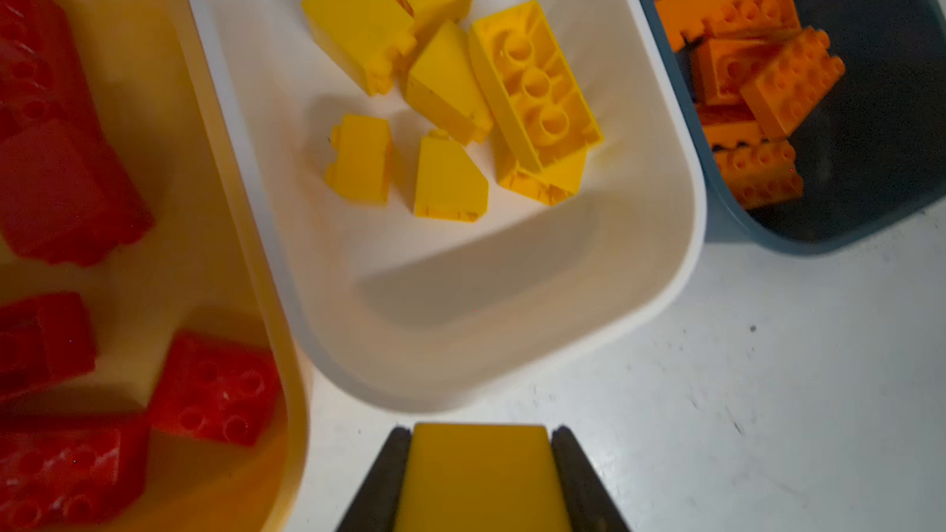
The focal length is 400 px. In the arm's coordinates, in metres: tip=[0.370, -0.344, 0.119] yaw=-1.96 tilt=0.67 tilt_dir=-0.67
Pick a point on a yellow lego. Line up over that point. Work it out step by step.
Yellow lego: at (482, 498)
Spot straight below the gripper: (478, 442)
Error right in the image ≈ -0.003 m
Error up in the image ≈ -0.002 m
Image right, in the arm's axes = (cos(yaw), sin(yaw)) = (cos(-1.96), sin(-1.96)) = (-0.379, -0.925)
Image up, in the arm's axes = (-sin(yaw), cos(yaw)) = (0.925, -0.379)
Move = error right × image right + error up × image up = -0.003 × (-0.379, -0.925) + (-0.002) × (0.925, -0.379) = (-0.001, 0.004) m
New position = tip + move = (0.370, -0.344) + (-0.001, 0.004) = (0.369, -0.340) m
Distance to move = √((-0.001)² + 0.004²) = 0.004 m
Lined up before moving (within 0.02 m)? 0.004 < 0.02, so yes
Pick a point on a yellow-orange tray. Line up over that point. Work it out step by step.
Yellow-orange tray: at (249, 239)
Spot straight below the gripper: (478, 442)
Error right in the image ≈ -0.066 m
Error up in the image ≈ 0.050 m
Image right, in the arm's axes = (cos(yaw), sin(yaw)) = (cos(-1.96), sin(-1.96)) = (-0.379, -0.925)
Image up, in the arm's axes = (-sin(yaw), cos(yaw)) = (0.925, -0.379)
Move = error right × image right + error up × image up = -0.066 × (-0.379, -0.925) + 0.050 × (0.925, -0.379) = (0.071, 0.042) m
New position = tip + move = (0.370, -0.344) + (0.071, 0.042) = (0.441, -0.302) m
Distance to move = √(0.071² + 0.042²) = 0.082 m
Lined up before moving (within 0.02 m)? 0.082 ≥ 0.02, so no
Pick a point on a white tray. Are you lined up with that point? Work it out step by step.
White tray: at (656, 191)
Spot straight below the gripper: (478, 442)
Error right in the image ≈ 0.092 m
Error up in the image ≈ 0.074 m
Image right, in the arm's axes = (cos(yaw), sin(yaw)) = (cos(-1.96), sin(-1.96)) = (-0.379, -0.925)
Image up, in the arm's axes = (-sin(yaw), cos(yaw)) = (0.925, -0.379)
Move = error right × image right + error up × image up = 0.092 × (-0.379, -0.925) + 0.074 × (0.925, -0.379) = (0.034, -0.113) m
New position = tip + move = (0.370, -0.344) + (0.034, -0.113) = (0.404, -0.457) m
Distance to move = √(0.034² + (-0.113)²) = 0.118 m
Lined up (within 0.02 m)? 0.118 ≥ 0.02, so no
